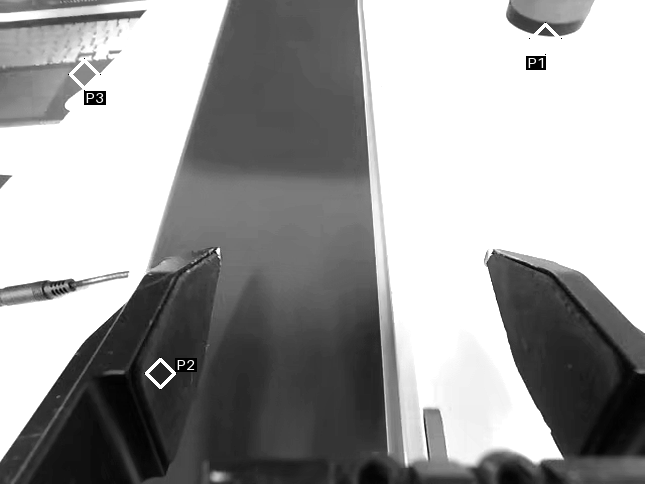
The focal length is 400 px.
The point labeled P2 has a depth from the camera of 7 centimetres.
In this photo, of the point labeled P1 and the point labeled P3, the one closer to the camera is the point labeled P1.
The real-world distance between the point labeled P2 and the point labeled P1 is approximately 39 centimetres.
